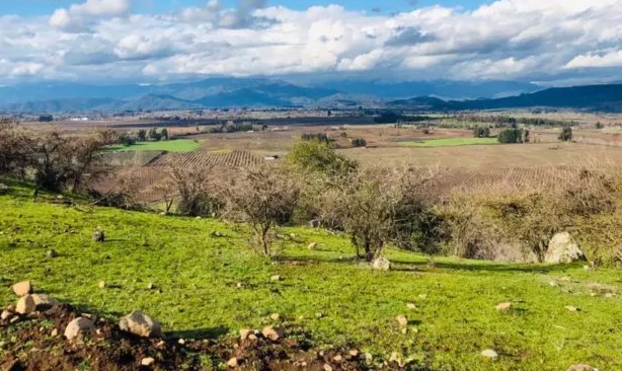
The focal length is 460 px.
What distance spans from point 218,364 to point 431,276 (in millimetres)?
12632

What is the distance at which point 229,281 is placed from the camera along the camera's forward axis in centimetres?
1686

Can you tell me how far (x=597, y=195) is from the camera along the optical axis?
90.2 feet

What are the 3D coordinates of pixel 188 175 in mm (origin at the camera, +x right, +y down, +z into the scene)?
(-13440, -1046, 50407)

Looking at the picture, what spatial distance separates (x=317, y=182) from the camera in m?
23.1

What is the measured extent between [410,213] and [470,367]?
1220cm

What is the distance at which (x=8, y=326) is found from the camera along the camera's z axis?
1045 centimetres

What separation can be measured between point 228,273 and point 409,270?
8655mm

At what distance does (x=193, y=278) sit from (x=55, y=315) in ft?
21.2

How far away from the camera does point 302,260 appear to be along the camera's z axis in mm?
22316

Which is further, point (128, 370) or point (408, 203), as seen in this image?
point (408, 203)

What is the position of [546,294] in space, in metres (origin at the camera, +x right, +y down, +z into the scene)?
(8.89, 4.12, 17.14)

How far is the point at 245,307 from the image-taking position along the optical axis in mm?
13431

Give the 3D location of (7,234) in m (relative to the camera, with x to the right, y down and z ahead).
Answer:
(-13.77, 2.24, 20.85)

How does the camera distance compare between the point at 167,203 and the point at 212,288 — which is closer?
the point at 212,288

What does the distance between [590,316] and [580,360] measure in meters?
4.54

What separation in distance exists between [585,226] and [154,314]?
18.3 meters

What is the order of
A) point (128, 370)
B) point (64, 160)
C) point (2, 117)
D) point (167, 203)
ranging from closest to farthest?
point (128, 370) < point (2, 117) < point (64, 160) < point (167, 203)

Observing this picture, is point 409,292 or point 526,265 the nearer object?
point 409,292

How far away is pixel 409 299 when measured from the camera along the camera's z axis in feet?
50.3

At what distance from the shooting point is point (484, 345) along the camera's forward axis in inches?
444

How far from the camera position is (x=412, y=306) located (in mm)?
14267

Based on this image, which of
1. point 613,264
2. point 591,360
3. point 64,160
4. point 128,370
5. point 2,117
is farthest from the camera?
point 64,160
